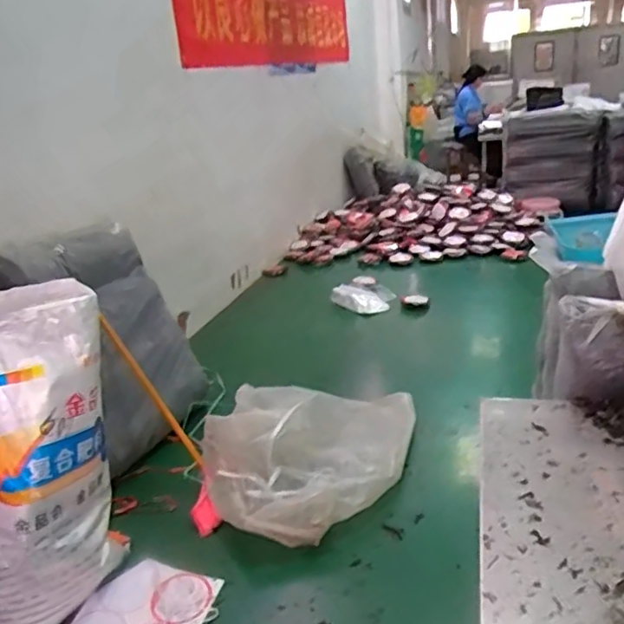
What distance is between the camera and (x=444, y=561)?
1.547 meters

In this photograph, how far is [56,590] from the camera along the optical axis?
57.04 inches

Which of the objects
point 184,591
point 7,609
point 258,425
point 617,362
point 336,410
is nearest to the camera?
point 617,362

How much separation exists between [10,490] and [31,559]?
17.1 cm

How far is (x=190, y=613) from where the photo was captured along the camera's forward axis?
1.498m

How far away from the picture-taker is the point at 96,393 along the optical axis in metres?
1.512

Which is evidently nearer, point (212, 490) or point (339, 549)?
point (339, 549)

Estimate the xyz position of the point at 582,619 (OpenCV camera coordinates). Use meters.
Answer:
(0.296, 0.335, 0.653)

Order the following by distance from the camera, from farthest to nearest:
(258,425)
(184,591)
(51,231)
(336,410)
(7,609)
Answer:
1. (51,231)
2. (336,410)
3. (258,425)
4. (184,591)
5. (7,609)

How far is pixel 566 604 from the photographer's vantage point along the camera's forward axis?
67.1 cm

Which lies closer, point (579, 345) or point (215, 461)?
point (579, 345)

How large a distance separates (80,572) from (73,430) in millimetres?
370

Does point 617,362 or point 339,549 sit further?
point 339,549

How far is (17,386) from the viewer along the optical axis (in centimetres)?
138.6

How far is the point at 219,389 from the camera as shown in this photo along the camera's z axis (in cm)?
272.9

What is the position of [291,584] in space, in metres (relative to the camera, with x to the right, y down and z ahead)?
(-0.053, 0.714, 1.567)

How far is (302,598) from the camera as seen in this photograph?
4.977ft

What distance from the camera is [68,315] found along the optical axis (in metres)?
1.420

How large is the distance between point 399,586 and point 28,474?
928mm

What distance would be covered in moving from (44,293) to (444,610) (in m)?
1.274

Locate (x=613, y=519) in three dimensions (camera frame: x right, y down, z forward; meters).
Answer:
(0.394, 0.272, 0.783)

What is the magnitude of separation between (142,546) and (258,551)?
0.354 m

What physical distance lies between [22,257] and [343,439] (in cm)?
133.4
